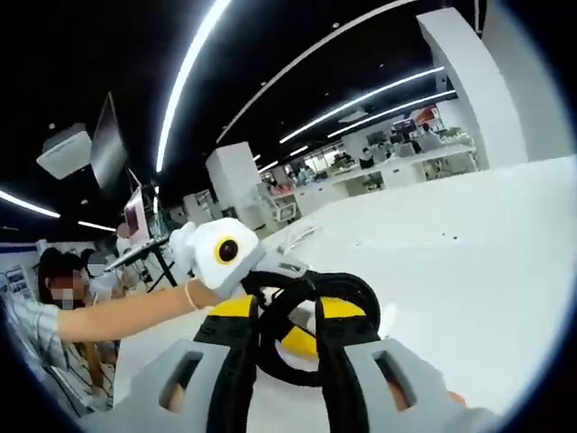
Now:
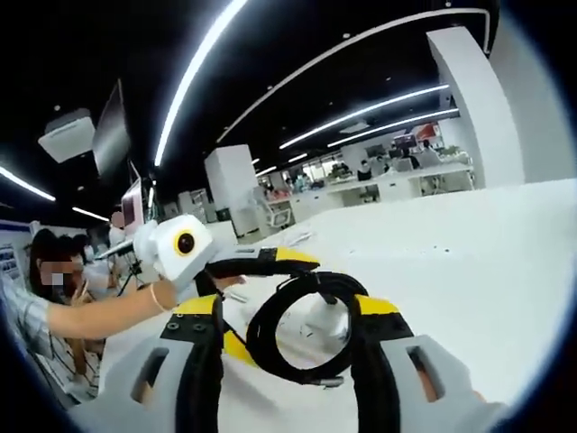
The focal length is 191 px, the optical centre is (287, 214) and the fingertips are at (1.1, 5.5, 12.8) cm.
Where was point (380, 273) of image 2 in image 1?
[387, 266]
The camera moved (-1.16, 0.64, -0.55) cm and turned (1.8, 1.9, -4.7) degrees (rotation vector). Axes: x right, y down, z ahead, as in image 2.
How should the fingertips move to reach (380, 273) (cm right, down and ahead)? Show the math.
Same point in image 1: (387, 266)
Lens distortion: too large to triangulate
Estimated depth: about 29.7 cm
Right of the camera: about 16.5 cm
Down from the camera: about 10.6 cm
From the fingertips = (right, down, depth) - fingertips = (16.5, 10.6, 29.7) - (1.1, 5.5, 12.8) = (15.4, 5.1, 16.9) cm
Would closing now pinch that exact spot? no
